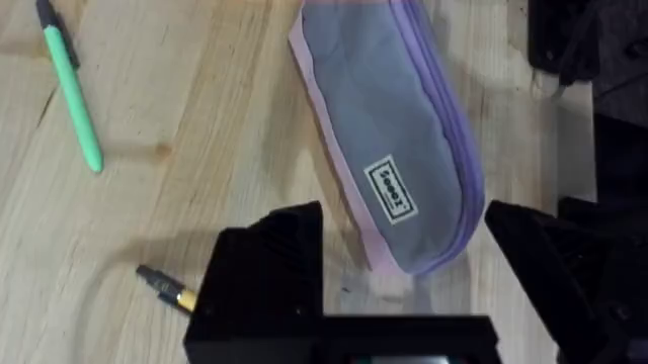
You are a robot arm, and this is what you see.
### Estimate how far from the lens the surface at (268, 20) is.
31.2 centimeters.

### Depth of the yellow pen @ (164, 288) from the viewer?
23.8 centimeters.

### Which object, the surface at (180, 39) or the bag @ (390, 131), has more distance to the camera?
The surface at (180, 39).

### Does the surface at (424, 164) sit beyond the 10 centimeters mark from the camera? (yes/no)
Yes.

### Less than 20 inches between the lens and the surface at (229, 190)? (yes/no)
Yes.

